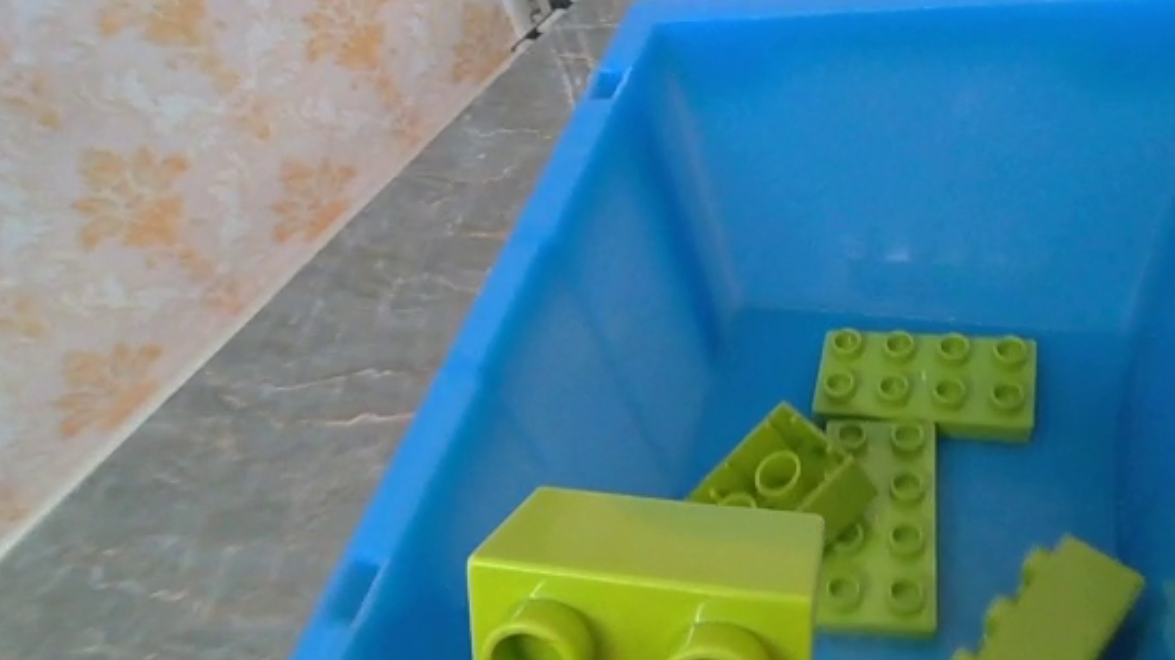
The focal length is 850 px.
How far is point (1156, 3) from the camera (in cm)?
17.7
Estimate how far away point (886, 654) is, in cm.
22.3
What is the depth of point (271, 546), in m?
0.300
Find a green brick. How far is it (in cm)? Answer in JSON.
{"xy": [970, 384], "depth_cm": 25.1}
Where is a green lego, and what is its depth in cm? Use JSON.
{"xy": [643, 626], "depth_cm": 7.8}
